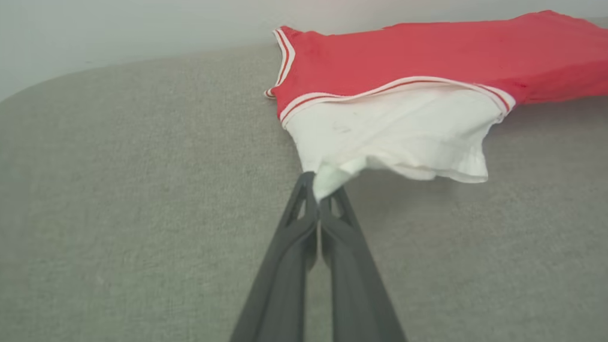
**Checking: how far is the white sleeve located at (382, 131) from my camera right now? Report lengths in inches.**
Maybe 6.4in.

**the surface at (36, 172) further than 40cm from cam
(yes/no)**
No

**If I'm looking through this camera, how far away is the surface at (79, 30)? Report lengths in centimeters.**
Approximately 48.3cm.

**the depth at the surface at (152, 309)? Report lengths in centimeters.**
The camera is 18.6cm from the surface at (152, 309).

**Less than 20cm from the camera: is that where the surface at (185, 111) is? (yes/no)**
No

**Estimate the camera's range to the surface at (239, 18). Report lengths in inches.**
Depth: 19.4in.

